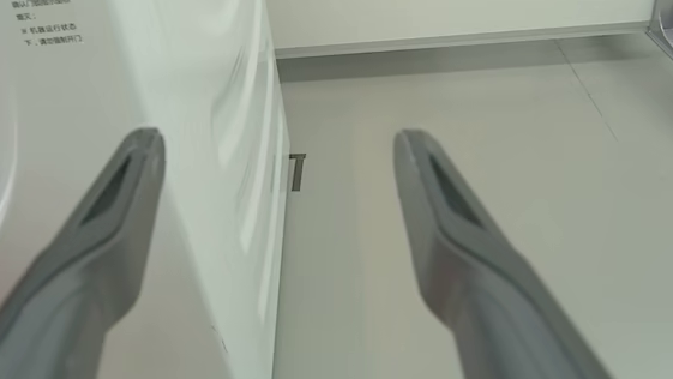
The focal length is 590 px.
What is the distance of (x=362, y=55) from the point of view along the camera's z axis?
962 mm

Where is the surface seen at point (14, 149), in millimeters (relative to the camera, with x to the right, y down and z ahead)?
(-157, -18, 274)

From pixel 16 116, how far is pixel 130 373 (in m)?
0.211

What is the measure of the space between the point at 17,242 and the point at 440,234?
0.984ft

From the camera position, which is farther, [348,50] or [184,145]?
[348,50]

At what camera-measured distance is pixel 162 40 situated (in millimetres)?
280

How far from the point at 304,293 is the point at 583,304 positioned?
0.844 feet

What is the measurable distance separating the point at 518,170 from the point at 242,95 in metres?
0.396

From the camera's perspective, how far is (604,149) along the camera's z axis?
75.3 centimetres

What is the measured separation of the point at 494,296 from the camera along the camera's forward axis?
0.076m

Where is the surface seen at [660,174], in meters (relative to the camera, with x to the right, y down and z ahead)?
(0.359, -0.020, 0.714)

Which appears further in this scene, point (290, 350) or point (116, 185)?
point (290, 350)

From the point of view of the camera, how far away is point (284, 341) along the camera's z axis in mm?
579

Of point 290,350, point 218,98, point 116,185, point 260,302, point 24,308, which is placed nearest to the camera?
point 24,308

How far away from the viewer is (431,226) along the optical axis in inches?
3.40

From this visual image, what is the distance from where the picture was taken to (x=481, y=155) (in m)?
0.761

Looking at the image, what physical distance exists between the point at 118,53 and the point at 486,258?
0.206m

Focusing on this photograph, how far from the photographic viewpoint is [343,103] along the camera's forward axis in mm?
871

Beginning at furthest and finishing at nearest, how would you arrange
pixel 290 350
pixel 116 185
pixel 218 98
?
pixel 290 350 > pixel 218 98 > pixel 116 185

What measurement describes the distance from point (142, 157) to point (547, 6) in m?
0.848

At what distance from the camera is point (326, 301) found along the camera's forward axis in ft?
2.005

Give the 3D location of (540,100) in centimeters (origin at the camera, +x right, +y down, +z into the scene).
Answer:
(27.6, -12.4, 83.8)

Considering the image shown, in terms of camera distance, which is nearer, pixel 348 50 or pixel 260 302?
pixel 260 302
